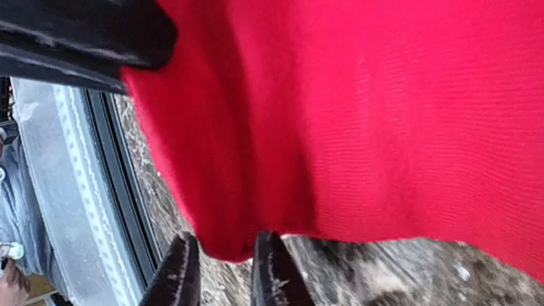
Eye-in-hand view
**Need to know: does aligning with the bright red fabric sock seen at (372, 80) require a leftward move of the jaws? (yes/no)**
No

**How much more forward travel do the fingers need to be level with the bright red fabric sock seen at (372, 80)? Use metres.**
0.009

